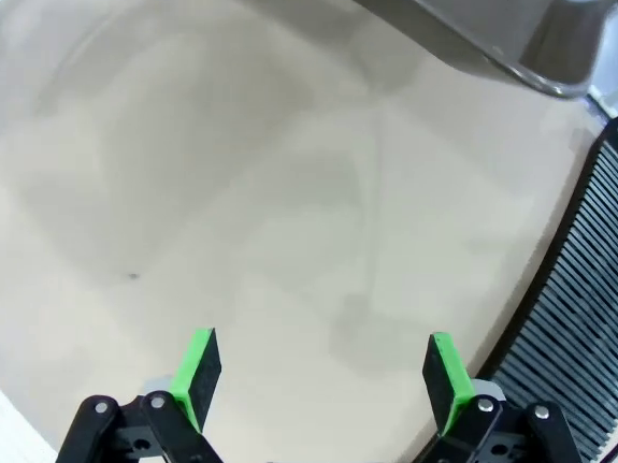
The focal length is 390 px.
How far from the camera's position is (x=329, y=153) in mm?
297

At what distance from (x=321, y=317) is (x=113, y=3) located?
14.23 inches

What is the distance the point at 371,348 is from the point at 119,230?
0.21 meters

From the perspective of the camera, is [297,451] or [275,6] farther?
[275,6]

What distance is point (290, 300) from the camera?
0.28 meters

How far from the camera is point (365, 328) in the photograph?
0.915 ft

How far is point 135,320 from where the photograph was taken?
269 millimetres

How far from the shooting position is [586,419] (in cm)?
25.7

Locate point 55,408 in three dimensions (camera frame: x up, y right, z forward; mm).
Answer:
(-150, -217, 252)

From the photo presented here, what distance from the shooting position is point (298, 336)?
0.28m

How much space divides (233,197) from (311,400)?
163mm

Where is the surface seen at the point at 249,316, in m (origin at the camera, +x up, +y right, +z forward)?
(-0.062, -0.043, 0.275)

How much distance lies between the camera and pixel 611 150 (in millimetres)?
295

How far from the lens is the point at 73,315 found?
0.27m

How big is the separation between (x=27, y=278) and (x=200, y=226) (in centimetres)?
16.6

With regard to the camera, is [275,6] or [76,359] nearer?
[76,359]

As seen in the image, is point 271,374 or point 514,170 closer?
point 271,374

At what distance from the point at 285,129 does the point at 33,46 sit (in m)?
0.29

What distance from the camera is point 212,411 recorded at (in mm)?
263

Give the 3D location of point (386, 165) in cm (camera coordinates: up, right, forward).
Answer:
(5.2, 6.1, 29.9)

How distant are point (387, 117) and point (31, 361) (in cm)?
37.0
